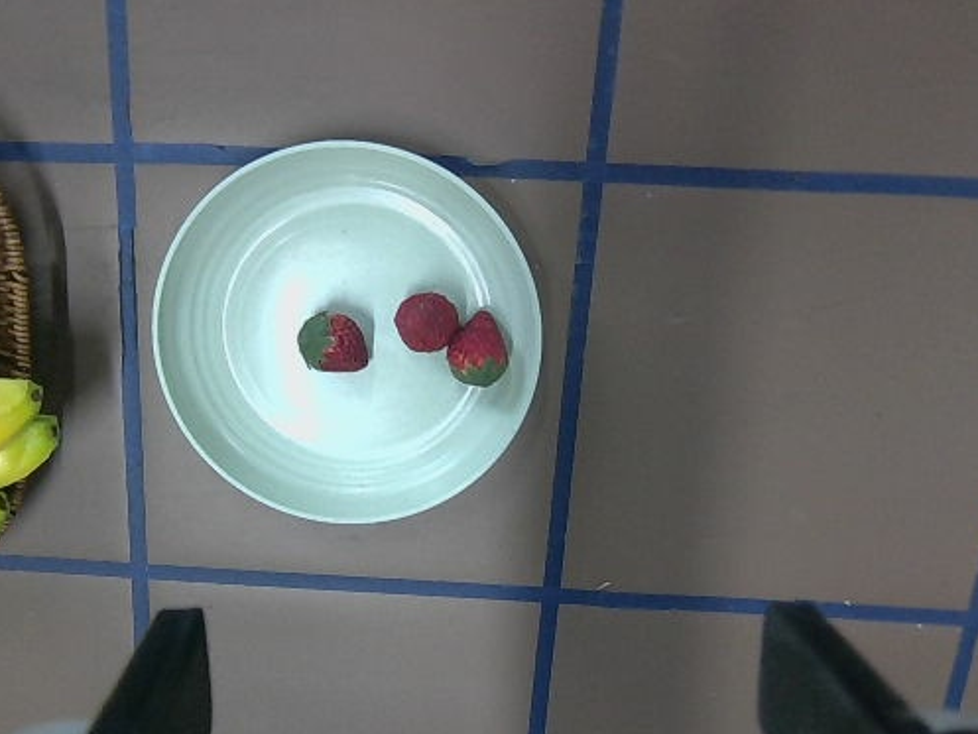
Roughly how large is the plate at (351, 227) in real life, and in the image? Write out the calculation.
Physical size ≈ 19.4 cm
Edge pixels: (154, 331), (540, 331)
Size in the image = 540 − 154 = 386 px
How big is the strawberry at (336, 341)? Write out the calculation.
Physical size ≈ 3.3 cm
Edge pixels: (298, 341), (365, 341)
Size in the image = 365 − 298 = 67 px
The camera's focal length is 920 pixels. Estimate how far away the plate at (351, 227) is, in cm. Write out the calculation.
Distance = focal length × physical size ÷ size in the image = 920 × 19.4 ÷ 386 = 46.2 cm
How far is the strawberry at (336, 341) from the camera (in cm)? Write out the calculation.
Distance = focal length × physical size ÷ size in the image = 920 × 3.3 ÷ 67 = 45.3 cm
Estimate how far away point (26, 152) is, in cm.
46.6
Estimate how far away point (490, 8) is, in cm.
43.6
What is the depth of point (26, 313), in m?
0.456
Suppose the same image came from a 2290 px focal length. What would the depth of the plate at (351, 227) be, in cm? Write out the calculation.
Distance = focal length × physical size ÷ size in the image = 2290 × 19.4 ÷ 386 = 115.1 cm
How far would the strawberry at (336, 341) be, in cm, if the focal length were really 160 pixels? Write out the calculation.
Distance = focal length × physical size ÷ size in the image = 160 × 3.3 ÷ 67 = 7.9 cm
